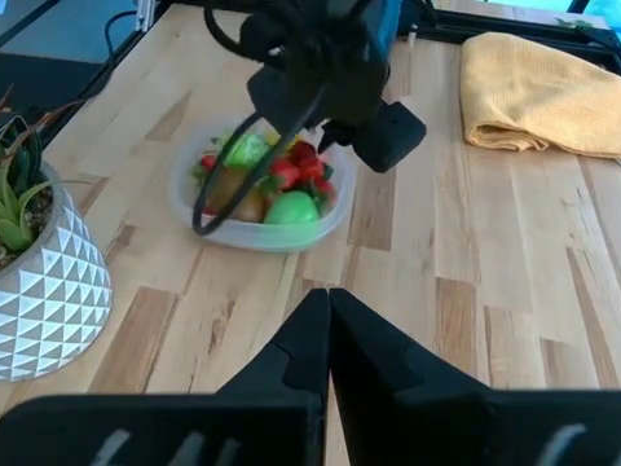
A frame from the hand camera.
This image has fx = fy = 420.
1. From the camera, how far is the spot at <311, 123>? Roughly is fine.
31 centimetres, roughly.
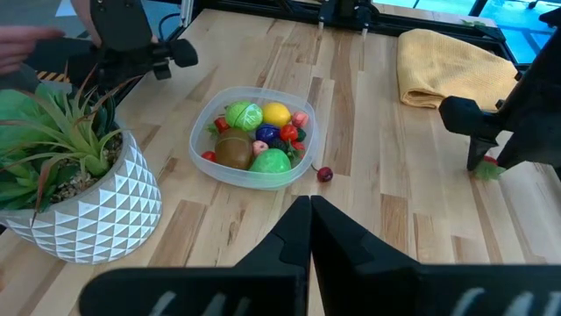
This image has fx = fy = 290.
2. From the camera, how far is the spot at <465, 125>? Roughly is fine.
37 centimetres, roughly.
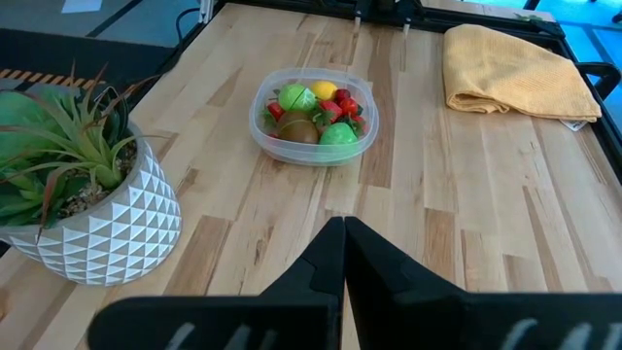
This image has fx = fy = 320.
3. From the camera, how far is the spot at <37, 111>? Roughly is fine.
23 centimetres, roughly.
